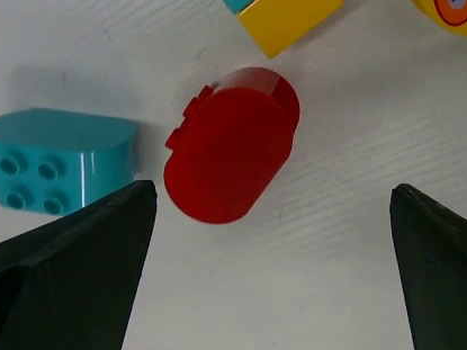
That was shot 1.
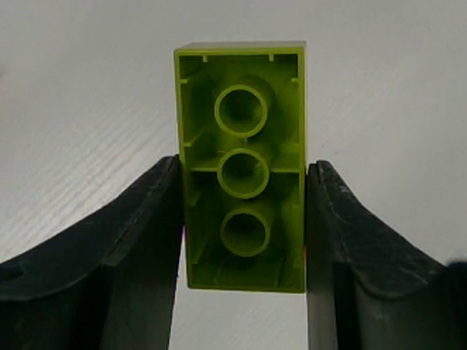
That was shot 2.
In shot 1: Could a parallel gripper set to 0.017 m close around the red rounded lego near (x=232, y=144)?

no

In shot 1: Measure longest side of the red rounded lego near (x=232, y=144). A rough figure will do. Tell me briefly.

I'd put the red rounded lego near (x=232, y=144) at 0.07 m.

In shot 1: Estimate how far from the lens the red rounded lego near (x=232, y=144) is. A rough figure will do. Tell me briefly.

I'd say 0.16 m.

